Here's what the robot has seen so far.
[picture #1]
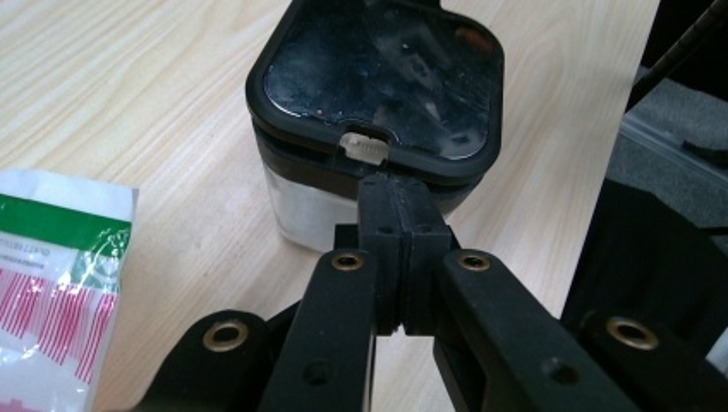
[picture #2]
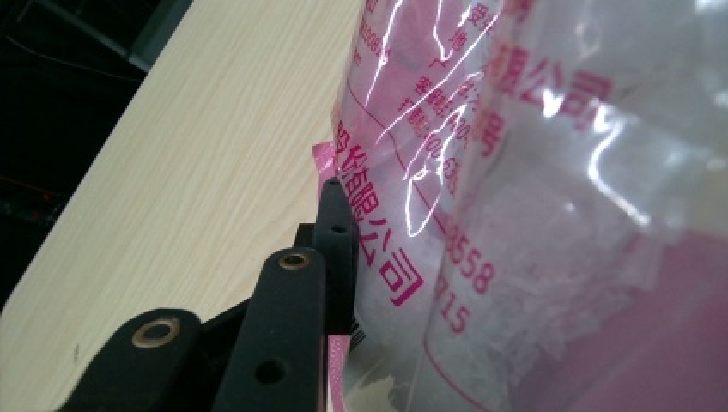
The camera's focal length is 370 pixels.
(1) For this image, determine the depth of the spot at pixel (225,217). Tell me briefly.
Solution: I'd estimate 9.4in.
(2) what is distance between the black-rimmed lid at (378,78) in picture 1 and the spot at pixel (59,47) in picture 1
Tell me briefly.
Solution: About 8.3in, straight-line.
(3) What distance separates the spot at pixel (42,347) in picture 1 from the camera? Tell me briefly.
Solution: About 4.3in from the camera.
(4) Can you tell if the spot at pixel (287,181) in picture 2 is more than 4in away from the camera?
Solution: Yes
